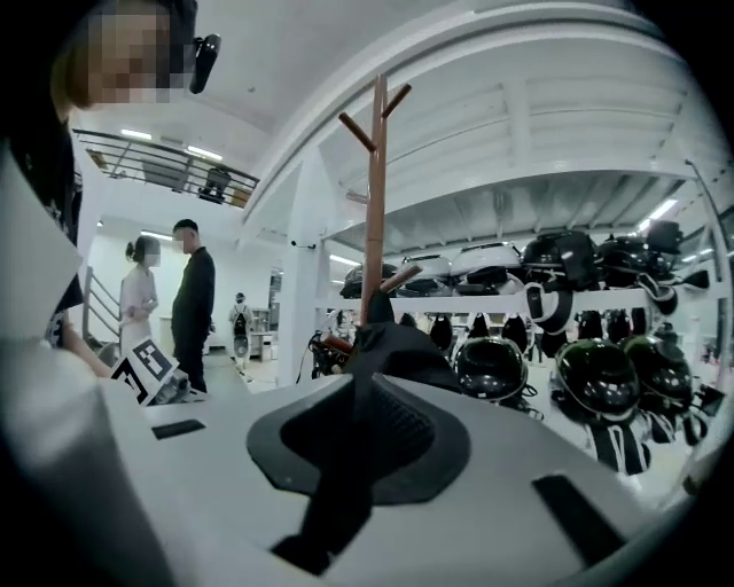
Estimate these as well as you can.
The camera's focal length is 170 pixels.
Q1. Camera-wise, the spot at pixel [373, 150] or the spot at pixel [512, 296], which is closer?
A1. the spot at pixel [373, 150]

Q2. I'm wondering how far the spot at pixel [264, 192] is from the spot at pixel [389, 243]. In m, please.
A2. 2.202m

Q3. Q: distance between the spot at pixel [318, 360] and the spot at pixel [512, 296] (m)?
A3. 0.939m

Q4. The spot at pixel [421, 296] and the spot at pixel [264, 192]: how much farther off is the second one (m)?
A4. 1.452m

Q5. Range to the spot at pixel [389, 243] (m)?
A5. 1.220m

Q6. Estimate how far from the lens the spot at pixel [318, 360] is. In m, please.
A6. 0.919m

Q7. How far into the scene is the spot at pixel [351, 220], counting from the camera (m)?
A7. 0.906m

